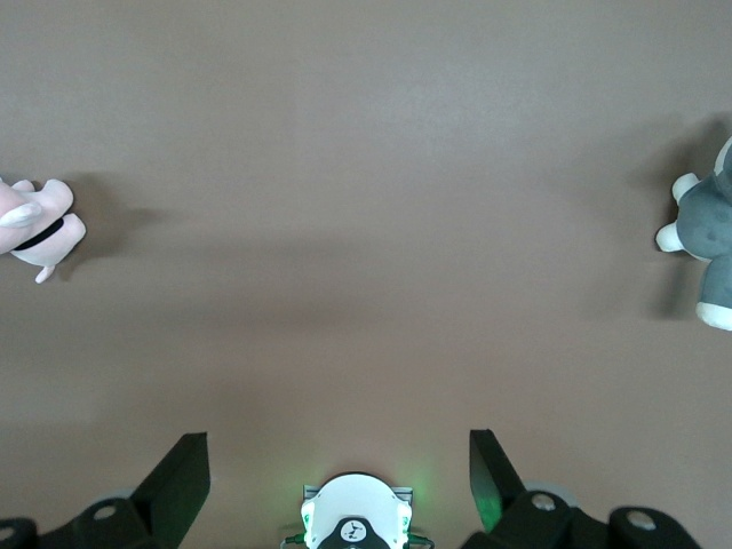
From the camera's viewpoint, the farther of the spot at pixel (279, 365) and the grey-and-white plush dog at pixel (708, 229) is the spot at pixel (279, 365).
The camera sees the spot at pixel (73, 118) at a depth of 60 cm.
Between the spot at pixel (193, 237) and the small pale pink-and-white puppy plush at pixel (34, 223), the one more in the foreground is the small pale pink-and-white puppy plush at pixel (34, 223).
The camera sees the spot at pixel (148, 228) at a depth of 64 cm.
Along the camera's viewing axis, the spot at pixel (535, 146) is 61 cm out.
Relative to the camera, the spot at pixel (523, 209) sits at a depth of 63 cm.
